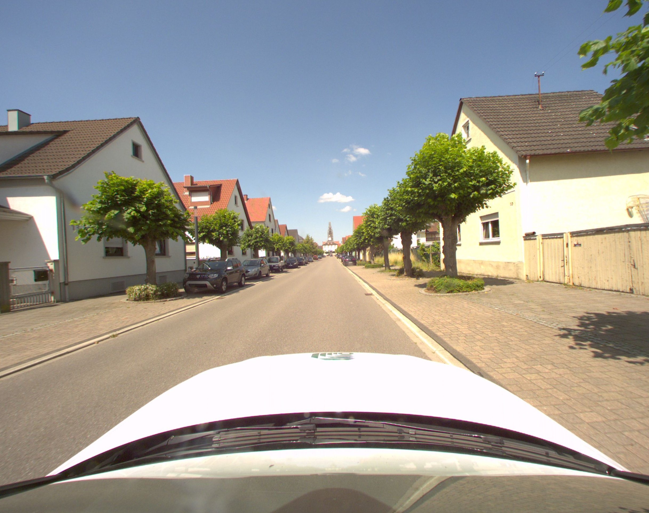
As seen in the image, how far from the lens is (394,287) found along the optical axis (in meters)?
11.1

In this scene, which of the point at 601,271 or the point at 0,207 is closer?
the point at 601,271

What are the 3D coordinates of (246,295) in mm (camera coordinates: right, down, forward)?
(-3429, 1681, 11482)

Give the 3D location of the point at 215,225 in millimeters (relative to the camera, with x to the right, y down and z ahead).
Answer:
(-6872, -1928, 16469)

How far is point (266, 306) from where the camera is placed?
8.28 metres

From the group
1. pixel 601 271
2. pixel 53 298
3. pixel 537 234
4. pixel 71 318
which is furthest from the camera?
pixel 53 298

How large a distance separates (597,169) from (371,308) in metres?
10.7

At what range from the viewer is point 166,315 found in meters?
7.91

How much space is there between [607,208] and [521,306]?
8.02m

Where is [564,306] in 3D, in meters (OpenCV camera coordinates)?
(5.40, 1.12, 5.75)

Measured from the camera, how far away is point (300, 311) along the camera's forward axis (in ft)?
23.8

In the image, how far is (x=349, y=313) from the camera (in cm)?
691

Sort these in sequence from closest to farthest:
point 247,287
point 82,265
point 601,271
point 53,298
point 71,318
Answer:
point 601,271 → point 71,318 → point 53,298 → point 82,265 → point 247,287

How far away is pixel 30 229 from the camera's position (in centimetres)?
1043

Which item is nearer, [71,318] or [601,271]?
[601,271]

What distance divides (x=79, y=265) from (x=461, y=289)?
49.6 ft

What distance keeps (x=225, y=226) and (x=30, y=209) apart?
804cm

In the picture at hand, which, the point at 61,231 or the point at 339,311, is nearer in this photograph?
the point at 339,311

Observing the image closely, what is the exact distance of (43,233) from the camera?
10.4 meters

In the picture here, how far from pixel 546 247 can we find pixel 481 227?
13.0 feet

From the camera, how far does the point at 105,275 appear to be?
12359mm

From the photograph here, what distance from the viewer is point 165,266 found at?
54.6 ft

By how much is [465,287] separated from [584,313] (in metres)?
3.28
